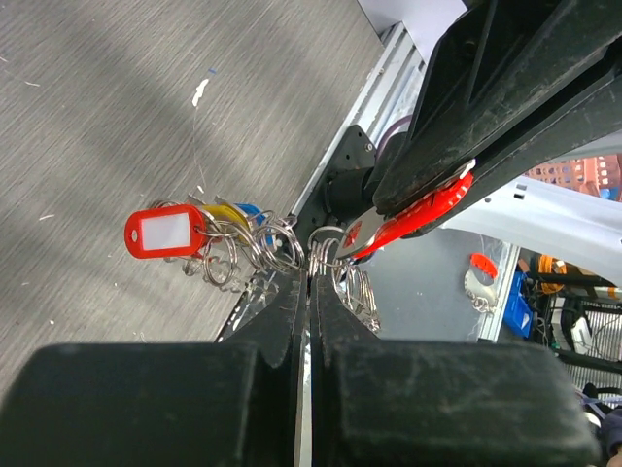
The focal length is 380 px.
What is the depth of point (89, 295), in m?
0.293
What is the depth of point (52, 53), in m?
0.278
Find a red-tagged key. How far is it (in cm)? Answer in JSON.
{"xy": [160, 233], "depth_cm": 16.6}
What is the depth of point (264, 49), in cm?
40.7
